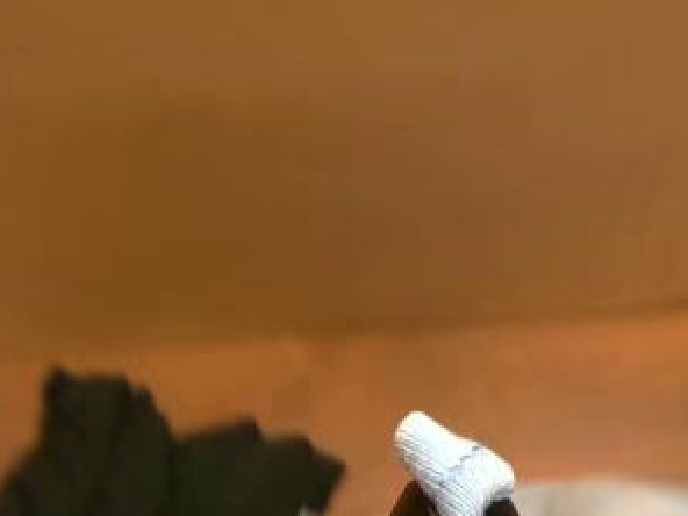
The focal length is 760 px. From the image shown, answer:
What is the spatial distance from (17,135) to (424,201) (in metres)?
0.266

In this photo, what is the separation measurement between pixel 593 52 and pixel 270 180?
23.1 cm

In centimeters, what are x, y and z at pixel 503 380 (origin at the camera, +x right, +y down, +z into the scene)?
(14.2, 10.9, 66.1)

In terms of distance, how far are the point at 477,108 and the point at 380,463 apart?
309 mm

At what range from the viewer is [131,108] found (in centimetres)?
47.6

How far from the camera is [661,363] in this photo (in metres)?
0.654

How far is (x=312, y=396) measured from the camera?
2.202ft

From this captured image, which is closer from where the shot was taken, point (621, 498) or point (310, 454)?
point (621, 498)

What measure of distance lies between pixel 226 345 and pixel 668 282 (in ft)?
1.338

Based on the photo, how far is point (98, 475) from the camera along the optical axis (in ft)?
2.047

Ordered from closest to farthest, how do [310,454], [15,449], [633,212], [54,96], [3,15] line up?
[3,15], [54,96], [633,212], [310,454], [15,449]

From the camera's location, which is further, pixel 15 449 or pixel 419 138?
pixel 15 449

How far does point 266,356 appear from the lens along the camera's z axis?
0.701 meters

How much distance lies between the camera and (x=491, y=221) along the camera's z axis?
0.575 metres

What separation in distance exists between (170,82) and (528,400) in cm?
39.3

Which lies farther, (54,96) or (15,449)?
(15,449)

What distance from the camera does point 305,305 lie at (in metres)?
0.667

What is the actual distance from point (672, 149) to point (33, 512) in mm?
550

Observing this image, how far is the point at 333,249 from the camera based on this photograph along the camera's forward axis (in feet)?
1.975

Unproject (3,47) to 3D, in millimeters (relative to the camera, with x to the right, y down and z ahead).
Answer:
(-181, -114, 438)

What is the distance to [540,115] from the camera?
48.4cm

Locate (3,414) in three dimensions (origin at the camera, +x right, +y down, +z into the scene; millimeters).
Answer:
(-285, 133, 691)

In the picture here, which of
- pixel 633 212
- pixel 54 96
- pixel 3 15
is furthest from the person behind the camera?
pixel 633 212
